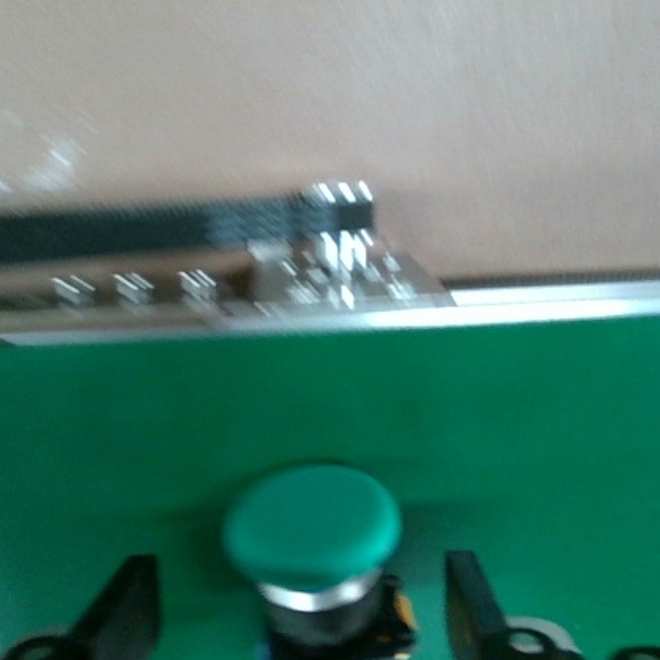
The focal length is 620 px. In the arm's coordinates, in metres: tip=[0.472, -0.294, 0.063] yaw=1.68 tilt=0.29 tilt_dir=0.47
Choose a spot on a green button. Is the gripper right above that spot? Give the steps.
Green button: pixel (314, 527)
Where the gripper would land: (303, 577)
Error right in the image ≈ 0.003 m
Error up in the image ≈ 0.021 m
Image right, in the arm's axes = (cos(yaw), sin(yaw)) = (cos(1.68), sin(1.68)) = (-0.109, 0.994)
Image up, in the arm's axes = (-sin(yaw), cos(yaw)) = (-0.994, -0.109)
Move = error right · image right + error up · image up = 0.003 · (-0.109, 0.994) + 0.021 · (-0.994, -0.109) = (-0.021, 0.001) m
Target = tip + move = (0.472, -0.294) + (-0.021, 0.001) = (0.451, -0.293) m
Length of the move = √((-0.021)² + 0.001²) = 0.021 m
Lined up (within 0.02 m)? 0.021 ≥ 0.02, so no
